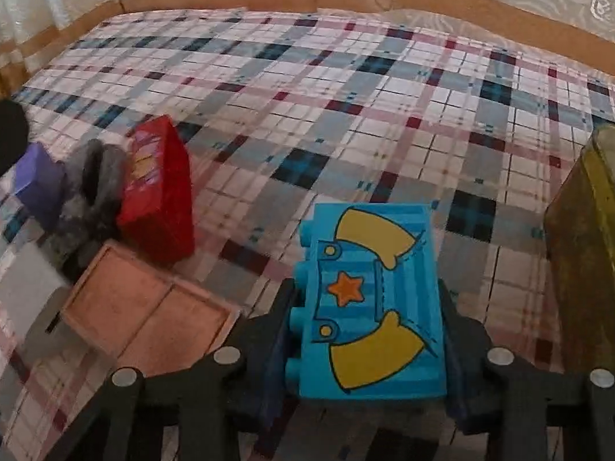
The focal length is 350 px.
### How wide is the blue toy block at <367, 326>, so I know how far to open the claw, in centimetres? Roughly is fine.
4 centimetres

